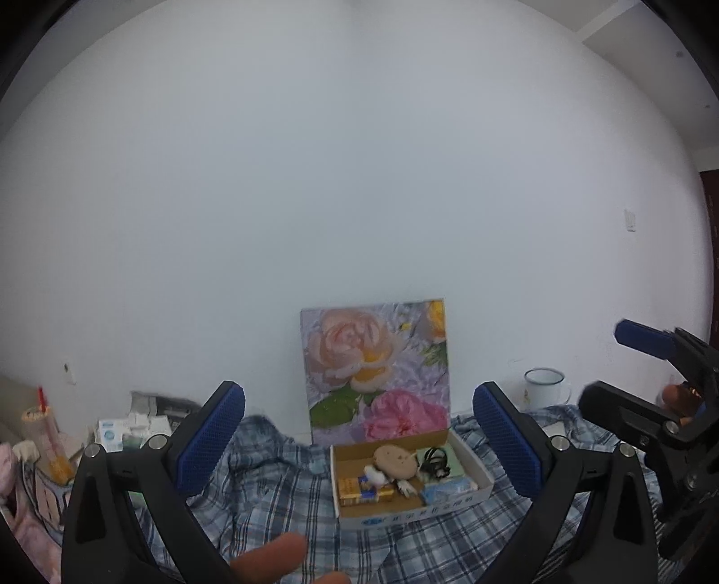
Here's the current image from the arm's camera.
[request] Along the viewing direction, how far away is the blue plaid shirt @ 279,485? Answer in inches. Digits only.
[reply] 14.2
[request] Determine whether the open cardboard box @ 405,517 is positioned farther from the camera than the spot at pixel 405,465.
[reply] No
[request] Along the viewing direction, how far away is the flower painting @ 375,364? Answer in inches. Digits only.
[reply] 21.5
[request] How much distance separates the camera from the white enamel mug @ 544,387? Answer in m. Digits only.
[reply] 0.505
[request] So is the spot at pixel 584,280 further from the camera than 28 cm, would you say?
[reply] Yes
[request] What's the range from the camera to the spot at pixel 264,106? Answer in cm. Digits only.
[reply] 53.1
